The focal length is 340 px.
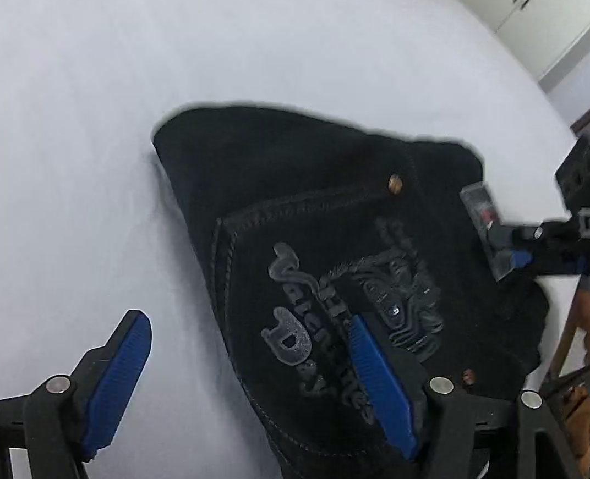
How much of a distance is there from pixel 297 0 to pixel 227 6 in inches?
4.88

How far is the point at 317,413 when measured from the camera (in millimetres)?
137

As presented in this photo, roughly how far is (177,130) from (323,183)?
0.300ft

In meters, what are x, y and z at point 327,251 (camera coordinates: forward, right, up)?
(0.171, 0.016, -0.006)

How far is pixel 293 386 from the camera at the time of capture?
0.457ft

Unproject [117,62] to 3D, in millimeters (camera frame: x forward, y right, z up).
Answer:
(212, -134, 140)

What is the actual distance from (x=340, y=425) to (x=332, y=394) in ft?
0.051

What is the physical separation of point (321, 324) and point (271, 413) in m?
0.047

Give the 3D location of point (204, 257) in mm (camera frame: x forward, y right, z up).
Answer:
(160, -44, -9)

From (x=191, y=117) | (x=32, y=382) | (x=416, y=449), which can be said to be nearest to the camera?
(x=416, y=449)

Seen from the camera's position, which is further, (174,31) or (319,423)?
(174,31)

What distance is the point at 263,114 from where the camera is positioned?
204mm

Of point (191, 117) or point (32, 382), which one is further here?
point (191, 117)

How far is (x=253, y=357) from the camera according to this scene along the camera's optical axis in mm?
143

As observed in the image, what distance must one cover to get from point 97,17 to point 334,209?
0.269m

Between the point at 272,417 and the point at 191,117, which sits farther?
the point at 191,117

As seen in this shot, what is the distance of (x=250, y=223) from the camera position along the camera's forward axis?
161 mm

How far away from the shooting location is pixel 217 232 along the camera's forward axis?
0.158 m

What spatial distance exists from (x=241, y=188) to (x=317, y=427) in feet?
0.396

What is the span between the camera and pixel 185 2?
10.61 inches

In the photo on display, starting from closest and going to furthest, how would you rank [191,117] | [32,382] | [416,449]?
[416,449], [32,382], [191,117]

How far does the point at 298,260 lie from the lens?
162 millimetres

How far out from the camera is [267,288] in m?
0.152
